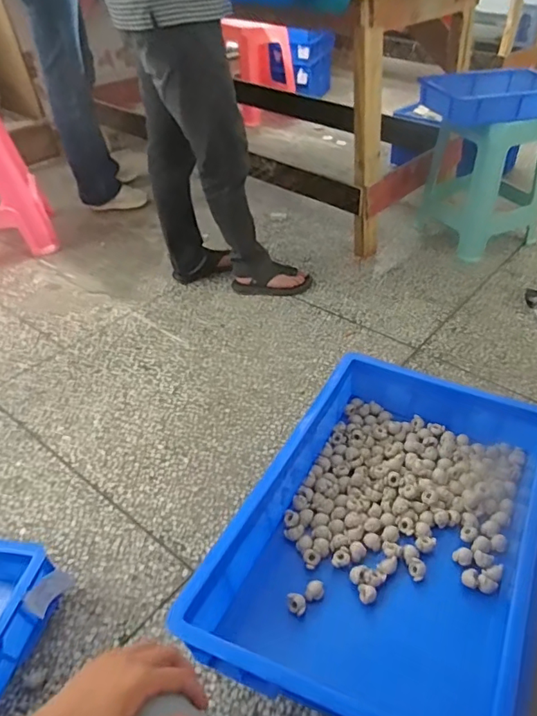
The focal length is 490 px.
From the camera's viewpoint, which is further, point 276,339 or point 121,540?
point 276,339

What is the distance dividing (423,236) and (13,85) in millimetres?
1944

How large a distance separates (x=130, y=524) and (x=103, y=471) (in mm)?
143

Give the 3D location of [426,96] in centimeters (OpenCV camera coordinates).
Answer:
(49.6, -81.0, 152.1)

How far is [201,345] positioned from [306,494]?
0.65m

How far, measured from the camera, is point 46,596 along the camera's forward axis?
907 millimetres

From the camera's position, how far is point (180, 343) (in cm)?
138.7

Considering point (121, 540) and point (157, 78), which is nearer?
point (121, 540)

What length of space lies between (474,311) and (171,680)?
4.072ft

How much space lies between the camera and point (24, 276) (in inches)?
67.20

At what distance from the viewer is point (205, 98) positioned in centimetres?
123.1

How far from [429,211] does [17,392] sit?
149.0cm

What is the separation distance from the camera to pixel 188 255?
5.093 feet

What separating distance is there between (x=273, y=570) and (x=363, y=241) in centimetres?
115.3

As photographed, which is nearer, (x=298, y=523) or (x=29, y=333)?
(x=298, y=523)

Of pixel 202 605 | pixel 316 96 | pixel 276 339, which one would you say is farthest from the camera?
pixel 316 96

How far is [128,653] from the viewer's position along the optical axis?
41.3 centimetres

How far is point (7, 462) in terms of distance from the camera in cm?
112.6

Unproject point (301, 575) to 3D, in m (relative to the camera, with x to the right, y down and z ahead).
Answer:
(0.055, 0.345, 0.752)

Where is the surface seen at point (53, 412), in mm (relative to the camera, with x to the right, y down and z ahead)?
(-499, 134, 1234)

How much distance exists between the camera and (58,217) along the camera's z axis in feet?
6.66

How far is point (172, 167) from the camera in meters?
1.47

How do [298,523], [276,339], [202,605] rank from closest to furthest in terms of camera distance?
[202,605] → [298,523] → [276,339]
